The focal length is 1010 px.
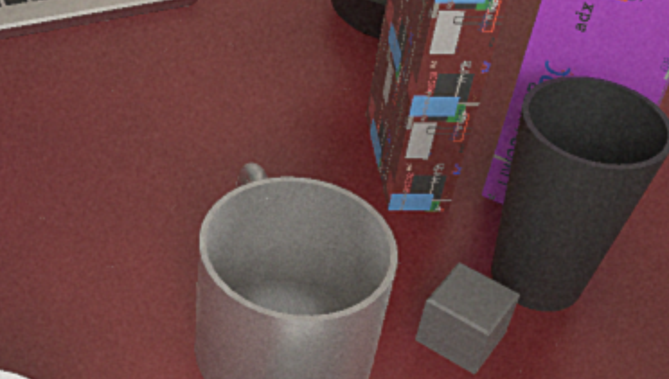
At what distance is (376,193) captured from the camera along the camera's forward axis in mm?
613

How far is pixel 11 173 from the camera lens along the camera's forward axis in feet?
1.923

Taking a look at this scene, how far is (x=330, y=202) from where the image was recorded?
1.650ft

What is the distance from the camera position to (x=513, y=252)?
21.35 inches

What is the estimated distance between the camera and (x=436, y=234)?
593 millimetres

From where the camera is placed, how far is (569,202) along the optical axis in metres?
0.498

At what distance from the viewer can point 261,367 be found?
459mm

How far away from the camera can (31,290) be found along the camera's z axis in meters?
0.524
